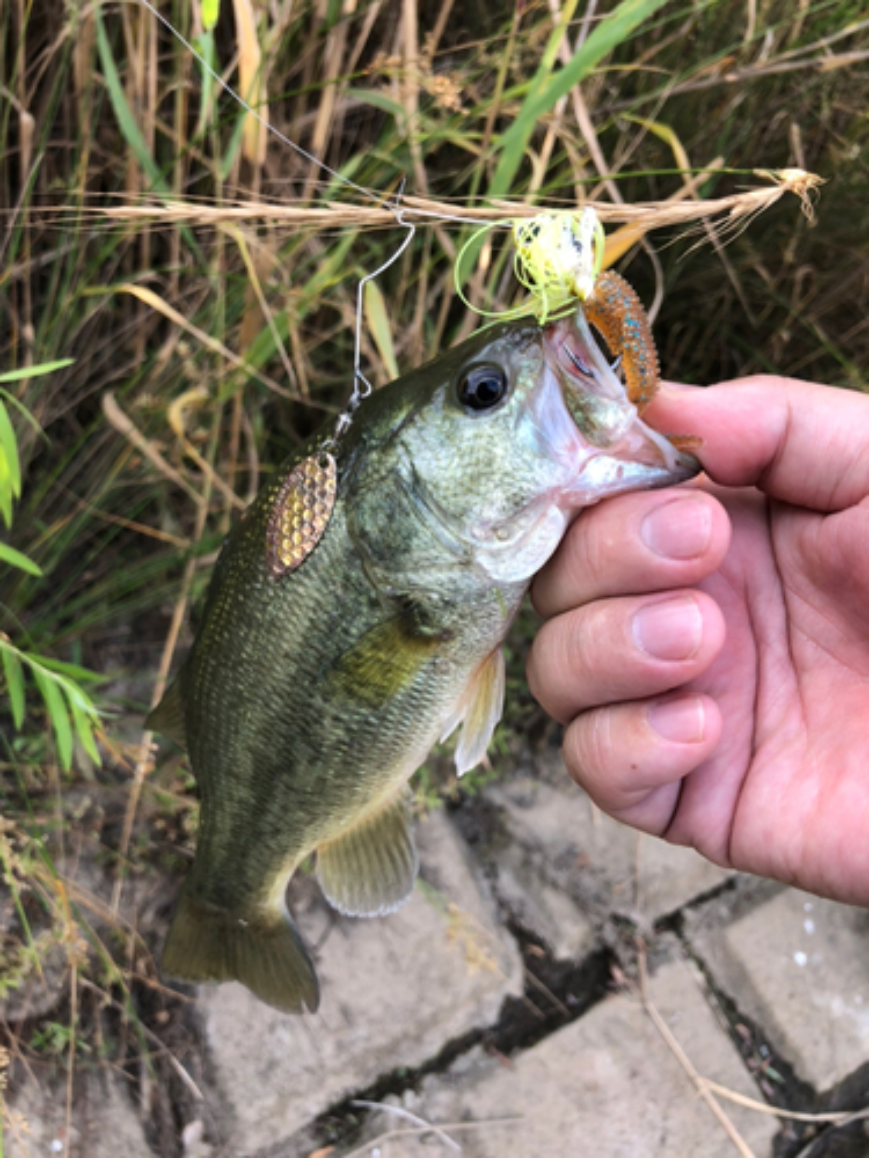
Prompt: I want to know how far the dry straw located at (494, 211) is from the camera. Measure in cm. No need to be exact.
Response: The camera is 27 centimeters from the dry straw located at (494, 211).

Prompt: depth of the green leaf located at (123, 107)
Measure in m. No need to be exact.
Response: Around 0.41 meters.

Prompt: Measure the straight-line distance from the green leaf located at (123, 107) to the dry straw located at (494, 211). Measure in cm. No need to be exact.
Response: They're about 21 centimeters apart.

